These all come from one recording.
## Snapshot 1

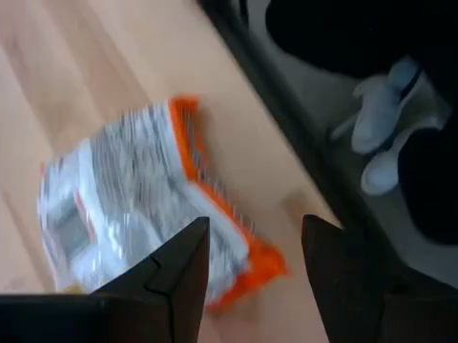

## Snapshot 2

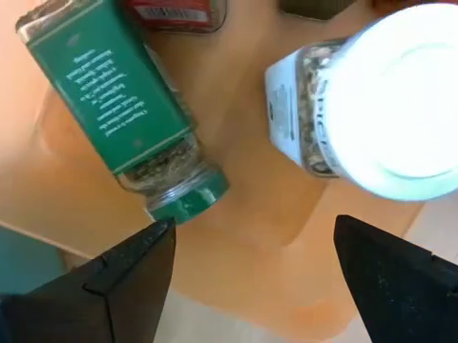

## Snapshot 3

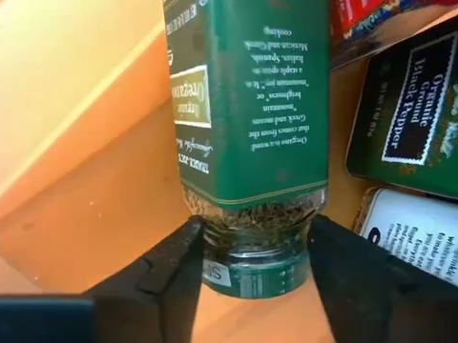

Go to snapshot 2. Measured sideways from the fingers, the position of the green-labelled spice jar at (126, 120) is five centimetres to the left.
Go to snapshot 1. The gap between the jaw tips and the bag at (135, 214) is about seven centimetres.
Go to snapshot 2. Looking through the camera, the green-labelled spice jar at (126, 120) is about fourteen centimetres away.
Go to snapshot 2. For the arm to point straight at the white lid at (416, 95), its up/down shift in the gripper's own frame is five centimetres up.
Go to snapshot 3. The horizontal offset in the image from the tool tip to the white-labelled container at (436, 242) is five centimetres to the right.
